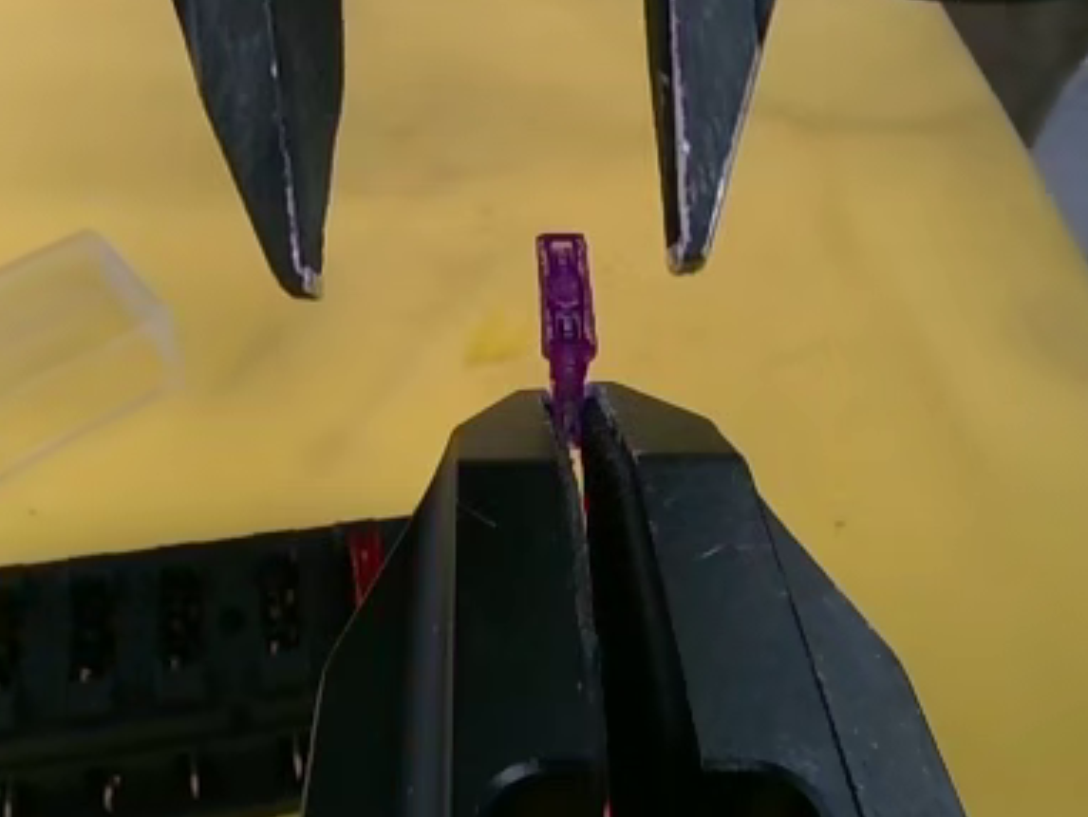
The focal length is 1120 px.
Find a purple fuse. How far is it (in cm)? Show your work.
Location: (565, 303)
Opposite edges: (560, 235), (578, 448)
Span in pixels = √((578 − 560)² + (448 − 235)²) = 214 px
Real span ≈ 1.8 cm
Distance from the camera = focal length × real span / span in pixels = 1120 × 1.8 / 214 = 9.4 cm
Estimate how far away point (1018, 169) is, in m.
0.34
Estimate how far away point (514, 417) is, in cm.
8.7
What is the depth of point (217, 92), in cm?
10.6
